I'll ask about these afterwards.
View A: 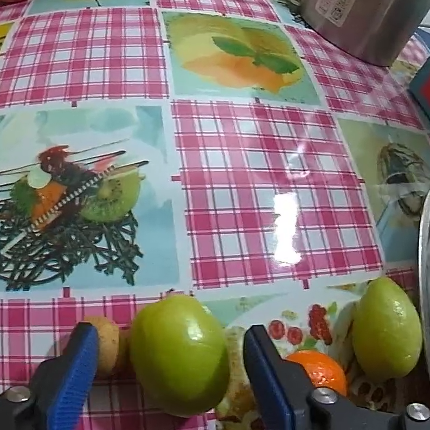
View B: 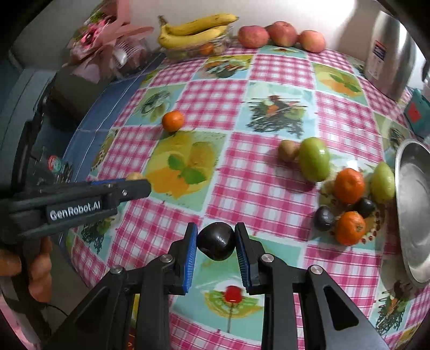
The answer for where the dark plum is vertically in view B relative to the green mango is down.
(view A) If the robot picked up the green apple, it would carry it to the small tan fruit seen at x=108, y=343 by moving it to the left in the frame.
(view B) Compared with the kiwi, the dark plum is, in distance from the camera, closer.
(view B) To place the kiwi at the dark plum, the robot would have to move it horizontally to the left in the image.
